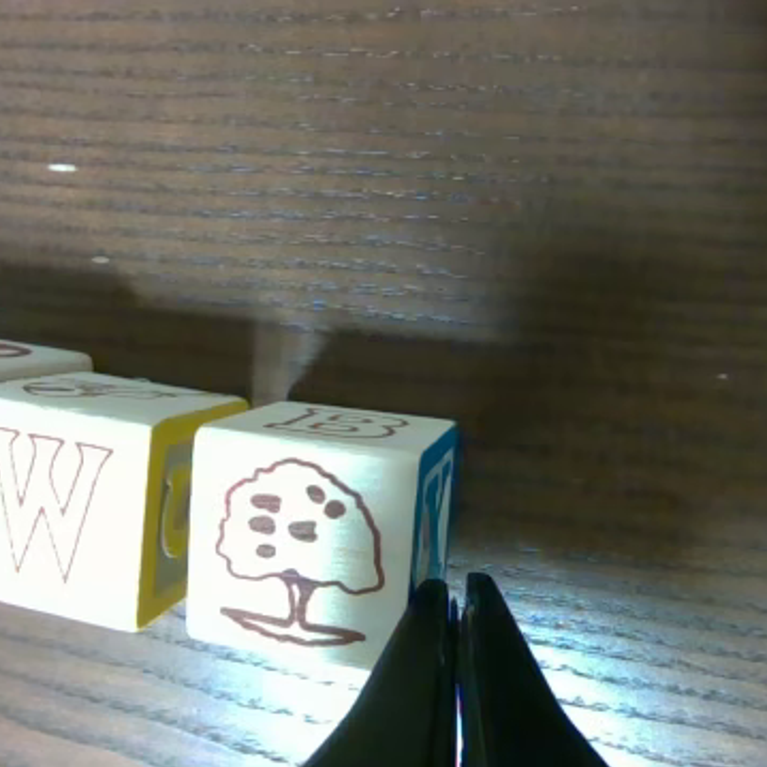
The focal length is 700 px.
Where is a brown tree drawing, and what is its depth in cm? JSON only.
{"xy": [295, 530], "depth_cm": 8.7}
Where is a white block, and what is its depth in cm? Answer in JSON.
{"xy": [325, 479], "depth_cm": 8.6}
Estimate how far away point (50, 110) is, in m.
0.12
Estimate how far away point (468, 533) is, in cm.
11.5
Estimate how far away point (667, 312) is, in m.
0.11
